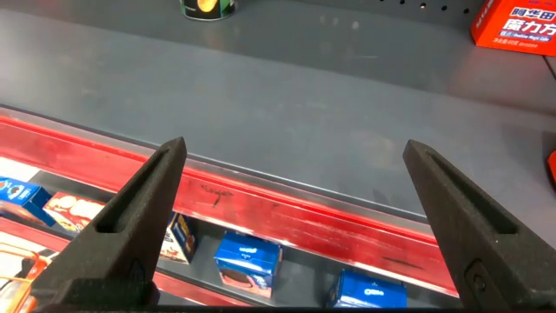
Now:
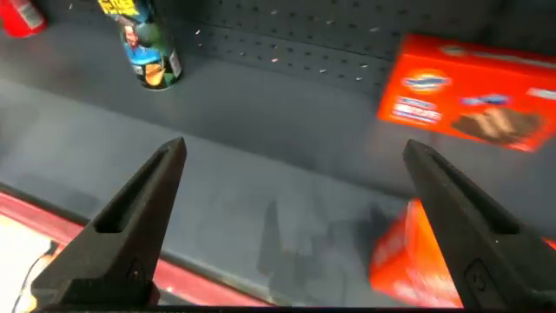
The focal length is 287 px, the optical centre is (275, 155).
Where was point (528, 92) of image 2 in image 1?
out of view
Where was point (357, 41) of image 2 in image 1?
out of view
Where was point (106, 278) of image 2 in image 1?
on the gripper
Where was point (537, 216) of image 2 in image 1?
out of view
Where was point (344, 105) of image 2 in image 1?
[431, 34]
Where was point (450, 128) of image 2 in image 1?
out of view
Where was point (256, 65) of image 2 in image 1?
out of view
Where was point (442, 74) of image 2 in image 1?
out of view
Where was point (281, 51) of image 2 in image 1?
out of view
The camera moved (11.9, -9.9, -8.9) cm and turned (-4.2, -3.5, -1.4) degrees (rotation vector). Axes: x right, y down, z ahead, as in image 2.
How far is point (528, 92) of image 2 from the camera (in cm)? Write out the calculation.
In image 1: out of view, so can't triangulate
Depth ≈ 30.8 cm
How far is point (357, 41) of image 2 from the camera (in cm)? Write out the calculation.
In image 1: out of view, so can't triangulate
Depth ≈ 38.3 cm
